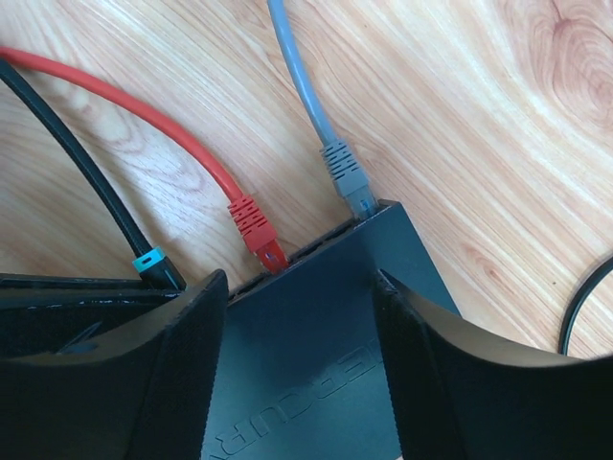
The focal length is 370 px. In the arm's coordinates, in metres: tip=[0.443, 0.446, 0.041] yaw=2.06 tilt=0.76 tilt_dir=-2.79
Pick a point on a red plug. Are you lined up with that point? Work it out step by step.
Red plug: pixel (259, 234)
Going straight down, the gripper lands at: (299, 279)
Offset right in the picture: about -0.016 m
Offset up in the picture: about 0.017 m
Picture right, in the arm's axes = (cos(yaw), sin(yaw)) = (cos(2.06), sin(2.06)) = (-0.470, 0.883)
Picture up, in the arm's axes = (-sin(yaw), cos(yaw)) = (-0.883, -0.470)
Move = offset right * picture right + offset up * picture up = -0.016 * (-0.470, 0.883) + 0.017 * (-0.883, -0.470) = (-0.007, -0.022) m
Target = tip + move = (0.443, 0.446) + (-0.007, -0.022) = (0.436, 0.424) m
Length of the move = sqrt((-0.007)^2 + (-0.022)^2) = 0.023 m
Lined up (within 0.02 m)? 0.023 >= 0.02, so no
